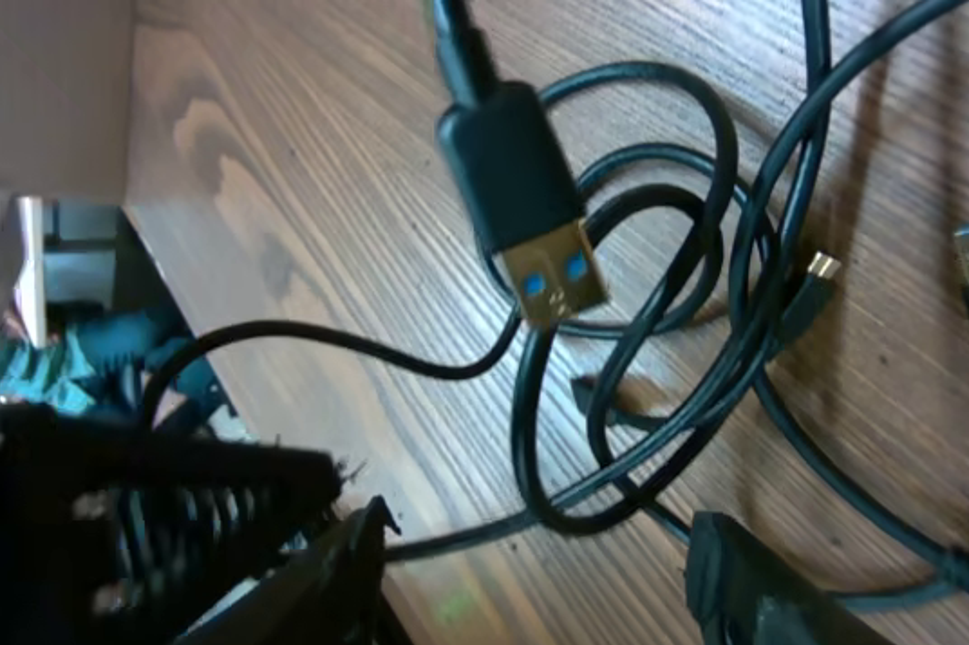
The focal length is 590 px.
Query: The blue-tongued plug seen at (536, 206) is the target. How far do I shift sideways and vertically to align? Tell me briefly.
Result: Move 0.0 inches to the left and 2.2 inches up.
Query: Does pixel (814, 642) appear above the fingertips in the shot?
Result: No.
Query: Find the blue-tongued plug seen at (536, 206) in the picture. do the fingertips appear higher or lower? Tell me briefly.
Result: In the picture, the fingertips appear lower than the blue-tongued plug seen at (536, 206).
